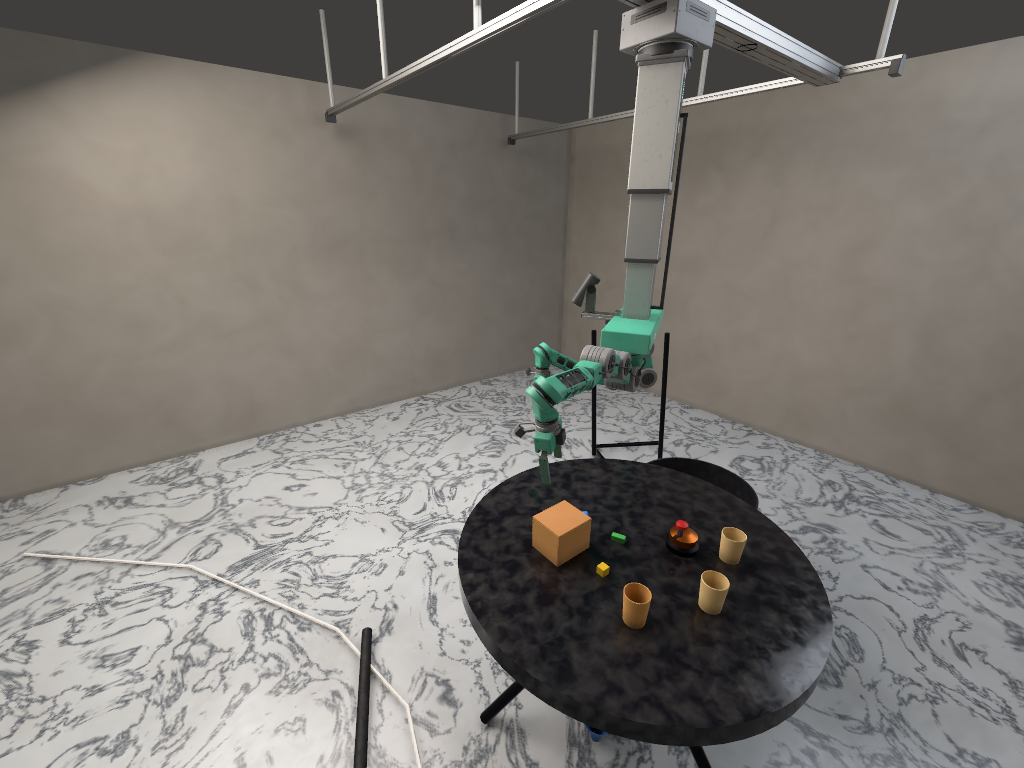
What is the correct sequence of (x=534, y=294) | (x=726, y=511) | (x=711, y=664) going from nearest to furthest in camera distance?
(x=711, y=664) → (x=726, y=511) → (x=534, y=294)

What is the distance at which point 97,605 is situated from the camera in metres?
2.11

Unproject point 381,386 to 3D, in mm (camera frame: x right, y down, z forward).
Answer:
(-1255, 24, 4277)

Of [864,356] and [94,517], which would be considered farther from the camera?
[864,356]

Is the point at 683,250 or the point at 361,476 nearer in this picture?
the point at 361,476

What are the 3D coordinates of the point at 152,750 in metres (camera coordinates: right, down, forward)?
(-1.248, 1.272, 1.544)

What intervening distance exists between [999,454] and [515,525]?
3.24m

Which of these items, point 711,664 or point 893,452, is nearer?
point 711,664

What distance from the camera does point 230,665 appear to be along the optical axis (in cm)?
183.6

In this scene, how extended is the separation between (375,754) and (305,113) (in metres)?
3.85

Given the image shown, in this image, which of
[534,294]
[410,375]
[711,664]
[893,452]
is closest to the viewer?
[711,664]

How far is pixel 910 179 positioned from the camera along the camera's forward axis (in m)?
2.80

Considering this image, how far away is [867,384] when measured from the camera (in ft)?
10.51

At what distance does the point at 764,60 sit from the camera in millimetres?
1986

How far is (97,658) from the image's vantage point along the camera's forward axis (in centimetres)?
186.0

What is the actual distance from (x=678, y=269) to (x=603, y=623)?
3.70 metres

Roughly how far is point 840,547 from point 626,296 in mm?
2017

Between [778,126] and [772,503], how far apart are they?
2731mm

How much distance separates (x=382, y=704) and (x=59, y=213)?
329.1cm

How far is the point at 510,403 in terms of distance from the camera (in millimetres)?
4408

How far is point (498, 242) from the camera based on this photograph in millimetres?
4633

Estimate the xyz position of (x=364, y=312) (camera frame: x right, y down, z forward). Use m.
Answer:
(-1.316, -0.638, 3.969)

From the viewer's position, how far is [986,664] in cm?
186.5
